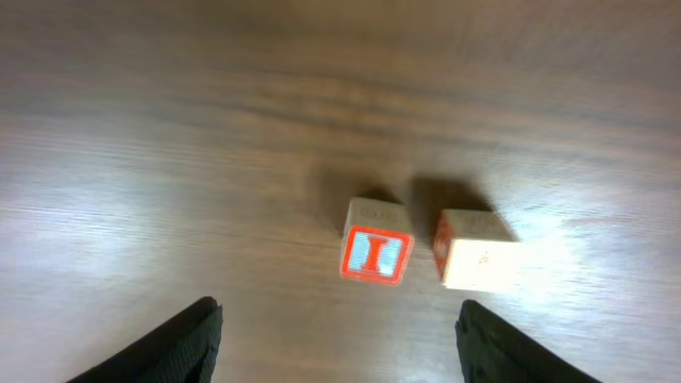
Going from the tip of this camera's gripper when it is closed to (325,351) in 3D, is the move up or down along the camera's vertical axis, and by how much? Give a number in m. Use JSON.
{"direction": "down", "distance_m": 0.074}

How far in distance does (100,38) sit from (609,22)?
8.67 inches

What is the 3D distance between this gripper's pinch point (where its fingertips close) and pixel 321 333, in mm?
144

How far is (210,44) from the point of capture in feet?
0.50

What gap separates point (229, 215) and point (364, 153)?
0.08 m

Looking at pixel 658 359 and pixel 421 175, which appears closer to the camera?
pixel 421 175

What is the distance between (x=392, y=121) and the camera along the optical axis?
0.539ft

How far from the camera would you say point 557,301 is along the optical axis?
20.6cm

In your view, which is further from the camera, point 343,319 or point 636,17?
point 343,319

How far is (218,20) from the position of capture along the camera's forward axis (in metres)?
0.15

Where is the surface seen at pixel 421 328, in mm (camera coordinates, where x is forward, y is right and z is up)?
(220, 54, -88)

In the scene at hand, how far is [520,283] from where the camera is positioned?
201mm

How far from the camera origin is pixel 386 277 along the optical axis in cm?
16.5

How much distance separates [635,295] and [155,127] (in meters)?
0.28

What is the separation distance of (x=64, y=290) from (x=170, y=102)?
15.3cm

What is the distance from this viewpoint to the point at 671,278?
19.5 centimetres

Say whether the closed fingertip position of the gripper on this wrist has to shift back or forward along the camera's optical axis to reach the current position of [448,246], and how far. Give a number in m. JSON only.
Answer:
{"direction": "forward", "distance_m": 0.066}

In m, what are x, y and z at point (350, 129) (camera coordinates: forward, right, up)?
(0.167, 0.006, 0.029)

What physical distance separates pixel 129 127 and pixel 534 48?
0.633ft

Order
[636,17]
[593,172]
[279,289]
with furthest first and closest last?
[279,289], [593,172], [636,17]

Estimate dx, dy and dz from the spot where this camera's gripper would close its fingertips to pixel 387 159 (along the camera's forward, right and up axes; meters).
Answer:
(0.077, 0.025, 0.050)

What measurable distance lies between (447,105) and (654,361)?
0.22 metres

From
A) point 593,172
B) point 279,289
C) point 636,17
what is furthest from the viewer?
point 279,289

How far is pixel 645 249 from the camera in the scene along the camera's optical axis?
188 mm

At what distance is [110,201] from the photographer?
7.47 inches

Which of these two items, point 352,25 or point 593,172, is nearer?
point 352,25

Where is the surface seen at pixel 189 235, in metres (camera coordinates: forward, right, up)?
(0.197, -0.084, -0.026)
